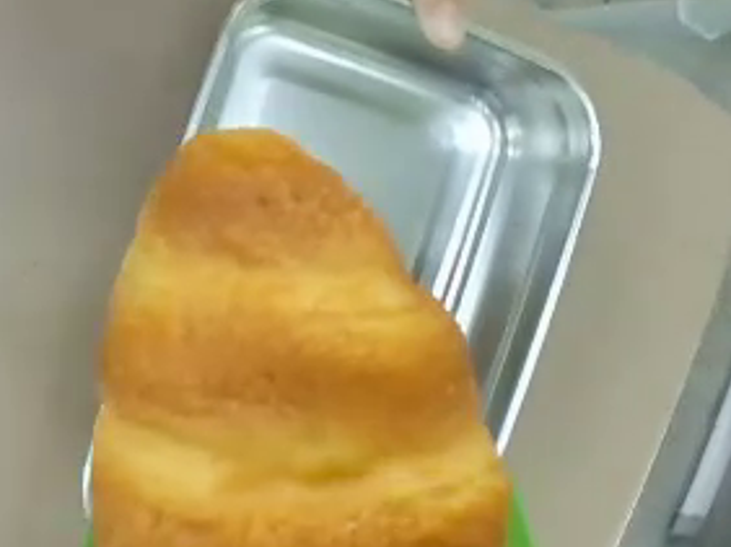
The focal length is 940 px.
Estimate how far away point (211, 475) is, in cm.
10.2
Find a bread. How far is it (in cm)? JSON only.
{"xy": [301, 486], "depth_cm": 10.1}
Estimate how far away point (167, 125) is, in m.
0.303
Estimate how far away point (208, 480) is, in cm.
10.1
